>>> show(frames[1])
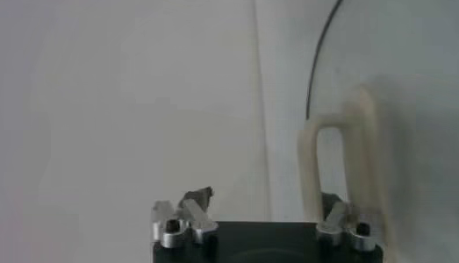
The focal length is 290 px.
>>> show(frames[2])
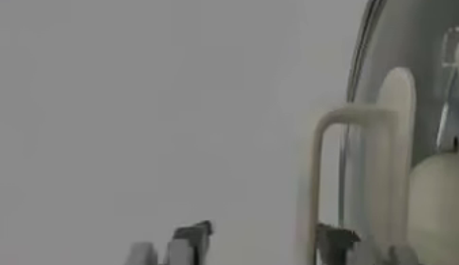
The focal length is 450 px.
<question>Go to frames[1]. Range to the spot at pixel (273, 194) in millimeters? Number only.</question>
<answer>517</answer>
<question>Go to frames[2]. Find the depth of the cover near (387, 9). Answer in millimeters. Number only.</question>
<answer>260</answer>
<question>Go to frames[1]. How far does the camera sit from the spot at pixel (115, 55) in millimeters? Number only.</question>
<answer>483</answer>
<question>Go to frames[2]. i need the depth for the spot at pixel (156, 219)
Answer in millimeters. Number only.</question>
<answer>531</answer>
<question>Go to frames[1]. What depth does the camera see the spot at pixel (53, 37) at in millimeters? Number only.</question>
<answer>470</answer>
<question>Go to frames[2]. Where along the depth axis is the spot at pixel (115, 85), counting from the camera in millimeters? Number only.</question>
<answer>522</answer>
